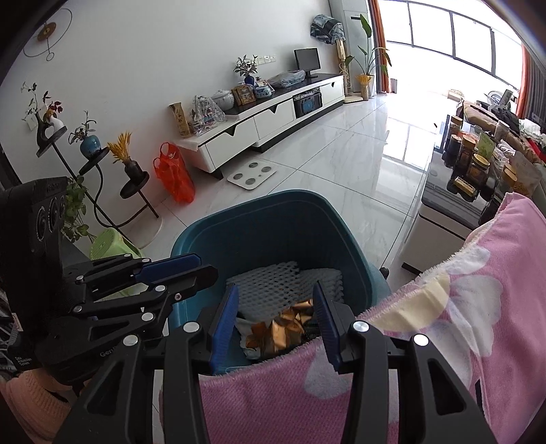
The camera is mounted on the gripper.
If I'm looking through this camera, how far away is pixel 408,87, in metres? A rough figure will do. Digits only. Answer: 2.43
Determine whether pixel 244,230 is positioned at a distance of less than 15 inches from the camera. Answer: Yes
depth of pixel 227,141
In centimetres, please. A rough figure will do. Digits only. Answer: 135
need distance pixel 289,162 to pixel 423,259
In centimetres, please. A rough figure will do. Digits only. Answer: 114
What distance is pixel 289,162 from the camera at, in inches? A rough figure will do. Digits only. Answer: 58
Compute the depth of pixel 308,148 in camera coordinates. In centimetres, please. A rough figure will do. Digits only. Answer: 158
